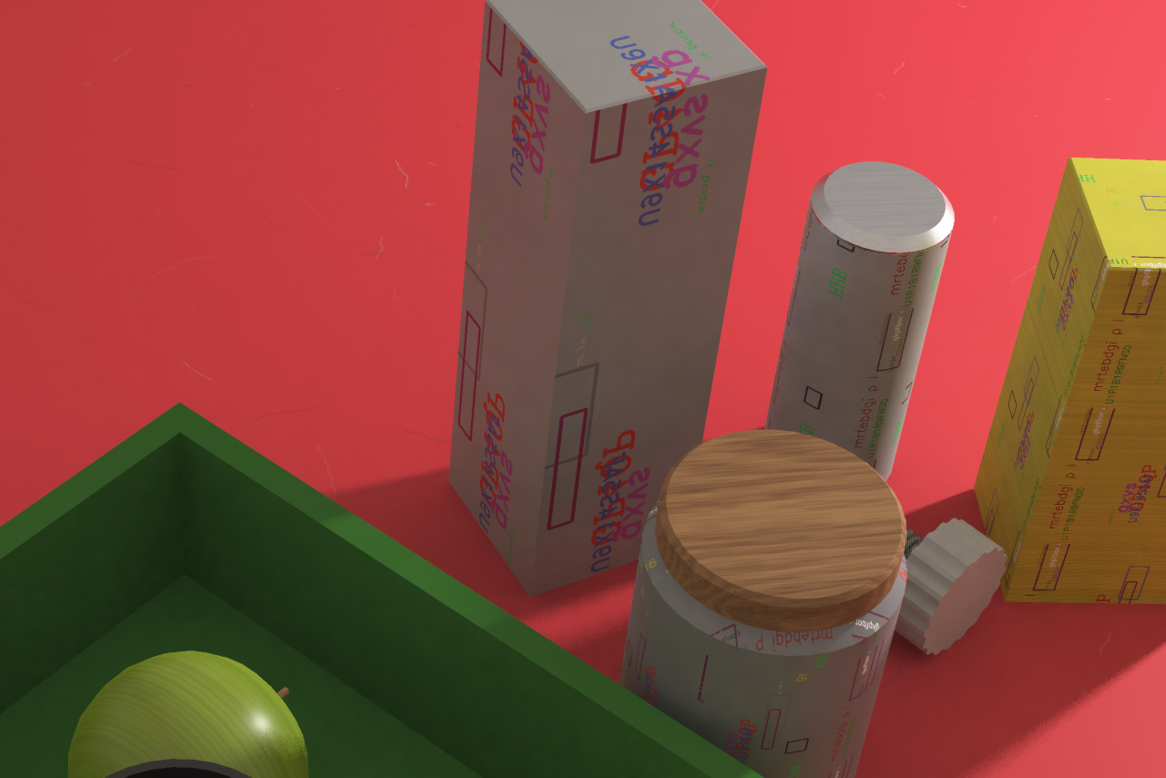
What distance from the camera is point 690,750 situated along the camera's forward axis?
73.4 centimetres

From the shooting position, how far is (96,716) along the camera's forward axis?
73.2cm

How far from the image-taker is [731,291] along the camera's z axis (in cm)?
102.2

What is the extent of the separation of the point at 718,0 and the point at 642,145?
462 millimetres

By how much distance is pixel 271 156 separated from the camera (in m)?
1.063

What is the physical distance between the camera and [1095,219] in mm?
807

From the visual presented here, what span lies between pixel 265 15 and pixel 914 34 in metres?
0.326

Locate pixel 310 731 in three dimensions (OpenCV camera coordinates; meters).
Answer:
(-0.095, 0.119, 0.817)

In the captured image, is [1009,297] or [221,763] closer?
[221,763]

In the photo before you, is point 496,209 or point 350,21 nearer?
point 496,209

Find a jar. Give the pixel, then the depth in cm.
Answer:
[769,600], 71.1 cm

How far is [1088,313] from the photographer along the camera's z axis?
808mm

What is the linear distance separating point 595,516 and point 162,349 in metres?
0.211

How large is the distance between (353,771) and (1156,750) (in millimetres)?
290

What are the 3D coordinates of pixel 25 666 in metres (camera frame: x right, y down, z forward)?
(-0.192, 0.096, 0.809)

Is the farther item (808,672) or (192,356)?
(192,356)

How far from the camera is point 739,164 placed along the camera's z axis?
2.559ft

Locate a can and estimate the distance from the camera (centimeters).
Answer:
[861,308], 85.9 centimeters

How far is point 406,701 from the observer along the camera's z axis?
0.814m
